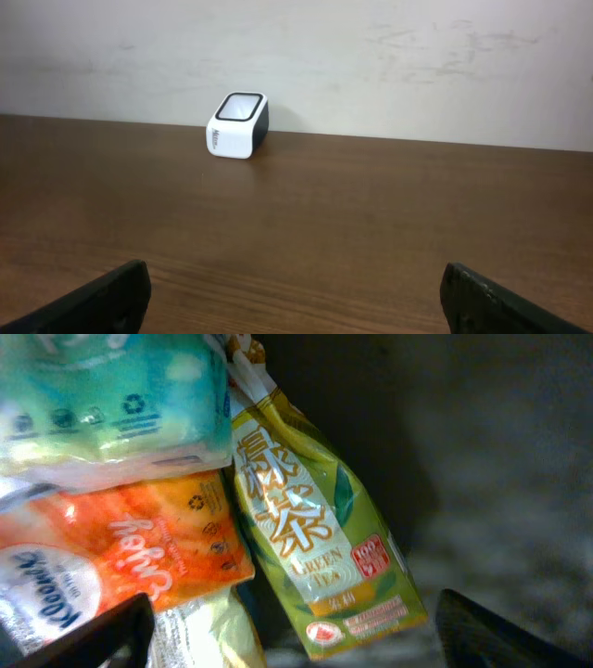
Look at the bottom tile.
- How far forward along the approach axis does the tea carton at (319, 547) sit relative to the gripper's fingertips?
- 0.024 m.
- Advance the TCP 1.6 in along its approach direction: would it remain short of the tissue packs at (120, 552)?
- No.
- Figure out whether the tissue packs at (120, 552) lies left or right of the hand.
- Left.
